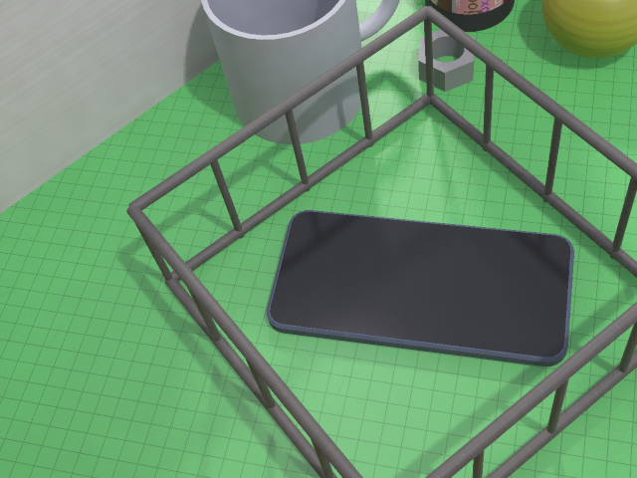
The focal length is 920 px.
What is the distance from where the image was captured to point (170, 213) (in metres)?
0.524

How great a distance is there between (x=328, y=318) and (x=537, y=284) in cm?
10.7

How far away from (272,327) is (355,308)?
0.045 meters

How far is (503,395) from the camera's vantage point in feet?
1.447

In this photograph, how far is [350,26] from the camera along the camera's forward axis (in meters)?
0.492

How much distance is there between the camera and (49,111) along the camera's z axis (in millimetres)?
516

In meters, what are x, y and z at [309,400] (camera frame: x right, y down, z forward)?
(-0.005, 0.080, 0.452)

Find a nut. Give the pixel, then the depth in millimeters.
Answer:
(448, 70), 532 millimeters

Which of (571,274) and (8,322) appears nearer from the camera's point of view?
(571,274)

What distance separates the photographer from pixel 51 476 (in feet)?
1.471

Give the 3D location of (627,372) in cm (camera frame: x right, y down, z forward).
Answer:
(14.6, 6.3, 43.3)

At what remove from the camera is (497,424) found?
0.356m

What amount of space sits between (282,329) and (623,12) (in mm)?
252

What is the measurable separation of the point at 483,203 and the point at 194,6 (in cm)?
20.5

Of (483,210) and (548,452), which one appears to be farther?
(483,210)

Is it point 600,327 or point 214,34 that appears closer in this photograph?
point 600,327

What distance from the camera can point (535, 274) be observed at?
46.4 cm

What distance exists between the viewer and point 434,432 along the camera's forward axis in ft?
1.429
